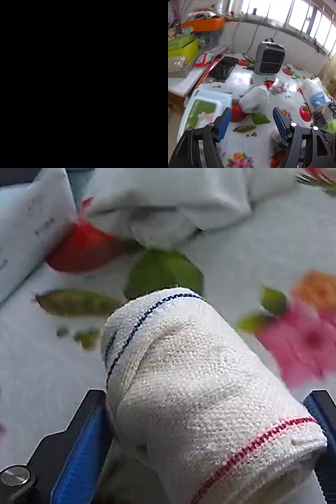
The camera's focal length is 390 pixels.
Depth of the point at (291, 430) from the viewer in mm?
=> About 89 millimetres
depth of the point at (329, 333)
I need it in mm.
=> About 144 millimetres
How far away from the viewer does the point at (246, 268) sit in mm?
=> About 174 millimetres
How far into the scene is the point at (135, 413), counting from the camera in mm?
=> About 103 millimetres
What's the camera's distance to the rolled beige cloth at (201, 363) in mm?
=> About 105 millimetres
Depth check: which is nearer the camera, the point at (151, 277) or the flowered tablecloth at (334, 319)?
=> The flowered tablecloth at (334, 319)
Checking: how far is the point at (130, 343) from my camera right now in mm?
=> About 113 millimetres
